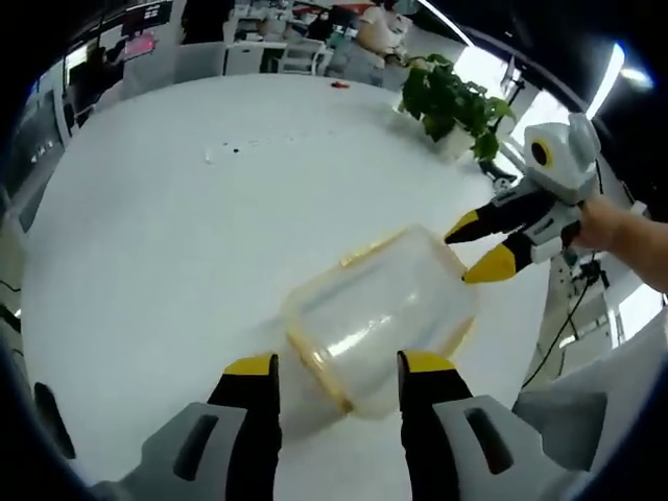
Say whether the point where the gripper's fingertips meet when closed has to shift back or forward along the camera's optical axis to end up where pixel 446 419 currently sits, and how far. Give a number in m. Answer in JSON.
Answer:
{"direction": "back", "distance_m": 0.078}

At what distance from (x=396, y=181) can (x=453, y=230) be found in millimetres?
206

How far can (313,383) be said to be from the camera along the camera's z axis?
17.2cm

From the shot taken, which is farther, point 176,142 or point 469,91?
point 469,91

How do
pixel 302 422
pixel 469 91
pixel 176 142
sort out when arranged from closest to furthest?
1. pixel 302 422
2. pixel 176 142
3. pixel 469 91

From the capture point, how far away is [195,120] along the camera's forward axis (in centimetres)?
33.5

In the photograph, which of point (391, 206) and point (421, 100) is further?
point (421, 100)

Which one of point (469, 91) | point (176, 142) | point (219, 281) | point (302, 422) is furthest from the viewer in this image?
point (469, 91)

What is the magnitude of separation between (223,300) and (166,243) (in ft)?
0.331

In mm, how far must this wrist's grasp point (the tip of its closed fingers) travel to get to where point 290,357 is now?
81

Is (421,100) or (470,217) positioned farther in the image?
(421,100)

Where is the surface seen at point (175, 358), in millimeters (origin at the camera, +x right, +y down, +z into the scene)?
(-146, 95, 140)

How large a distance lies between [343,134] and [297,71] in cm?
258.6

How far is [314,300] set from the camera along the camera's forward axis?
0.686ft

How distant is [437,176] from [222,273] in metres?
0.487

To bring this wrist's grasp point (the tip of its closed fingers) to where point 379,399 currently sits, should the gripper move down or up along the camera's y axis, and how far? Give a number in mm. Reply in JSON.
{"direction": "down", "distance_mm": 89}

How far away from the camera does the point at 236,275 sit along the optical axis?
0.205 meters

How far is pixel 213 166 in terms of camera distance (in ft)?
0.905

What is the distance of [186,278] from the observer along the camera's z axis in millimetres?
184

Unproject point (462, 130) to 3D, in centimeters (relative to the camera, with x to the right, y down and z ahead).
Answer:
(33.6, -33.0, 46.9)

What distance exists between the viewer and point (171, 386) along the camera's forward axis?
0.407ft

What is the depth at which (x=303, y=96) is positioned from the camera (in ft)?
1.753

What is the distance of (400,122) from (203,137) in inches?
23.75

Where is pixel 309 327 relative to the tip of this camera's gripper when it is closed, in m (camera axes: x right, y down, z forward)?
(-0.025, 0.018, 0.068)

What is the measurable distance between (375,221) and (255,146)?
23.8cm

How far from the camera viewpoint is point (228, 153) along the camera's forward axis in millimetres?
300

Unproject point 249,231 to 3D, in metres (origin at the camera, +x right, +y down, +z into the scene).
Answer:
(-0.102, -0.024, 0.238)
